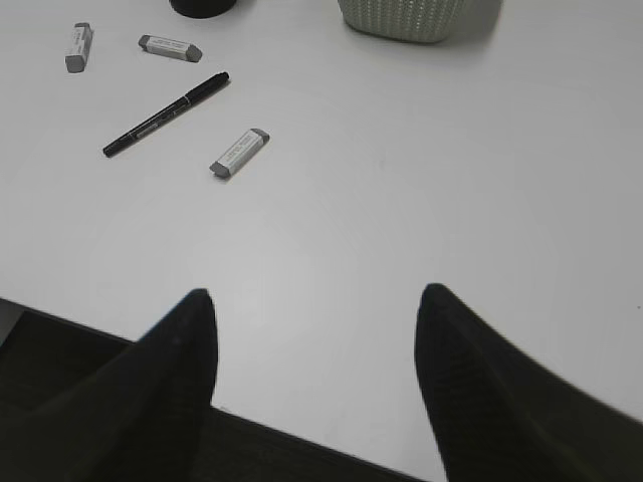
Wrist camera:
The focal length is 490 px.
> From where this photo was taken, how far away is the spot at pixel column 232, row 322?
The picture puts the spot at pixel column 232, row 322 at a depth of 35.8 centimeters.
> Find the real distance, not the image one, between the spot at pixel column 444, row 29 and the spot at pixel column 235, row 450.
The segment joining the spot at pixel column 444, row 29 and the spot at pixel column 235, row 450 has a length of 91.9 centimeters.
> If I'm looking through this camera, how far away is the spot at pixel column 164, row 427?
The spot at pixel column 164, row 427 is at a depth of 8.5 centimeters.
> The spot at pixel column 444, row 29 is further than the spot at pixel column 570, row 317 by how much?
How much farther the spot at pixel column 444, row 29 is than the spot at pixel column 570, row 317 from the camera: 13.5 centimeters.
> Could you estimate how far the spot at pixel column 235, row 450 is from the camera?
The distance from the camera to the spot at pixel column 235, row 450 is 104.3 centimeters.
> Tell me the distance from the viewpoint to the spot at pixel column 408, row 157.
From where the picture was taken, the spot at pixel column 408, row 157 is about 43.5 centimeters away.
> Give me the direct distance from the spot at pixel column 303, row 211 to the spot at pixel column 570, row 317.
Going straight from the spot at pixel column 303, row 211 to the spot at pixel column 570, row 317 covers 21.4 centimeters.
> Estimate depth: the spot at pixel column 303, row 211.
Measured from the camera, the spot at pixel column 303, row 211 is 40.7 centimeters away.
